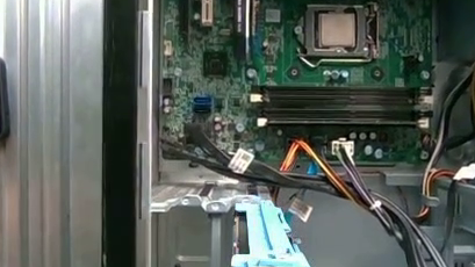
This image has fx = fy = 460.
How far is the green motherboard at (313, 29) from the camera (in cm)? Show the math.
True size ≈ 24.5 cm
Edge pixels: (162, 26), (432, 33)
Size in the image = sqrt((432 - 162)^2 + (33 - 26)^2) = 270 px
Depth = focal length * true size / size in the image = 460 * 24.5 / 270 = 41.7 cm
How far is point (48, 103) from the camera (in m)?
0.432
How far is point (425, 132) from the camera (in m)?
0.415
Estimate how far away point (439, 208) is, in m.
0.395
